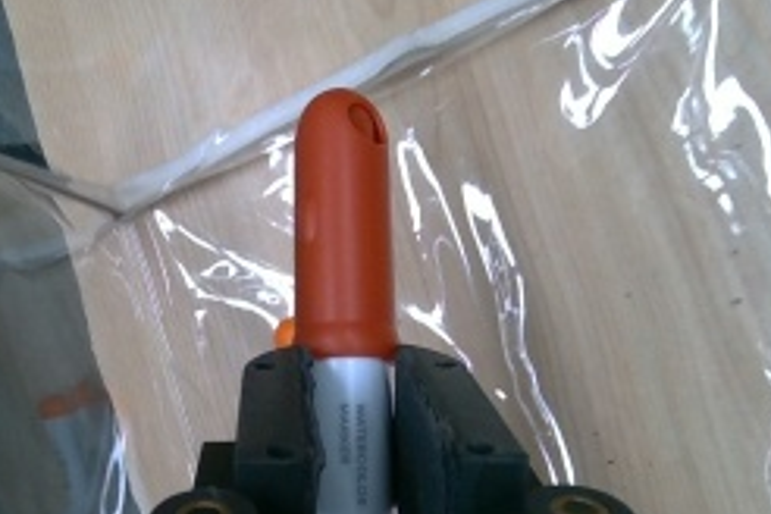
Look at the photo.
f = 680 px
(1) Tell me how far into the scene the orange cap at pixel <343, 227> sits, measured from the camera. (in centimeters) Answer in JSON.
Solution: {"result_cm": 12.2}
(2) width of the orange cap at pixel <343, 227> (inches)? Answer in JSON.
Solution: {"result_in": 0.7}
